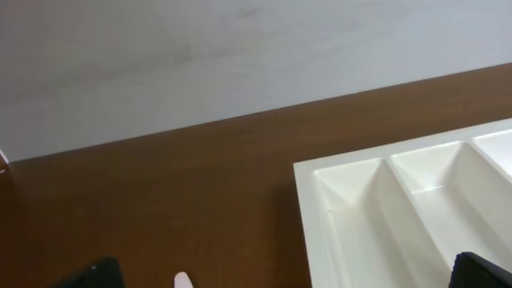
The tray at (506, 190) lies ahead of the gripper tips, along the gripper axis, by 17 cm.
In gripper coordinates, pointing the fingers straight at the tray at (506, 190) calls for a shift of 18 cm to the right and 8 cm down.
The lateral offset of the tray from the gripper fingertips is 18 cm to the right.
